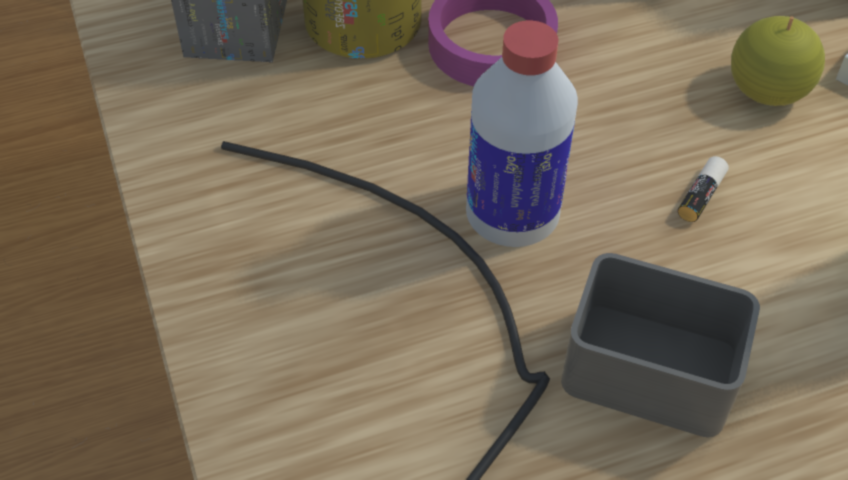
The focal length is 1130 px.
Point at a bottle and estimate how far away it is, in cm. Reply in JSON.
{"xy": [520, 139], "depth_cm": 63.5}
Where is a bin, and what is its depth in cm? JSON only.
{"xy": [662, 335], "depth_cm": 66.8}
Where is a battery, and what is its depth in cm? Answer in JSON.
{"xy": [702, 189], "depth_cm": 72.4}
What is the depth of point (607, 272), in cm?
65.4
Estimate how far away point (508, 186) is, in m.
0.668
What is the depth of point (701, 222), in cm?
72.5
